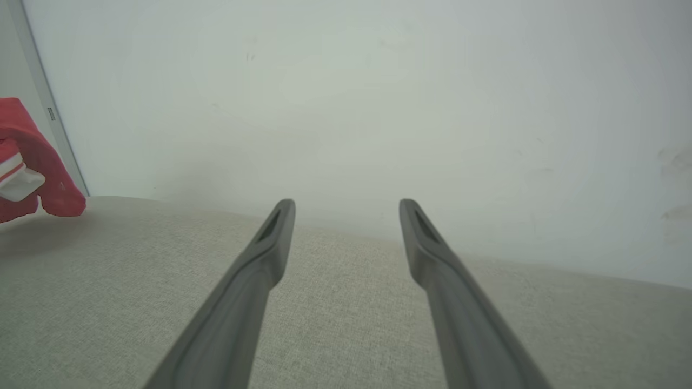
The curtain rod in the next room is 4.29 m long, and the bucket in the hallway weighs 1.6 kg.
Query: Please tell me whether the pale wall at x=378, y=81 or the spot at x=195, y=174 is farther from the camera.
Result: The spot at x=195, y=174 lies farther out.
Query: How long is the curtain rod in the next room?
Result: The curtain rod is 4.29 m long.
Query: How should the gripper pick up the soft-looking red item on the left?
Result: Close gently on a fold of it and lift slowly so it doesn't snag or slip.
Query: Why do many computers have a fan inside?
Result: The fan moves air to keep the parts from overheating.
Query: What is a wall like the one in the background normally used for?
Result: A wall is normally used to enclose or divide a space.
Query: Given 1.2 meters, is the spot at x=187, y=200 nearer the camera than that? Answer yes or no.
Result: yes
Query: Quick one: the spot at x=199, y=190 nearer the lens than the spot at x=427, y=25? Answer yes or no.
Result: no
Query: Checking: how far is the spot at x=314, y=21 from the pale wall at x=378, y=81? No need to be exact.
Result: Looks like 0.15 meters.
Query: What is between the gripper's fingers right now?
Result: Nothing, the gripper is empty.
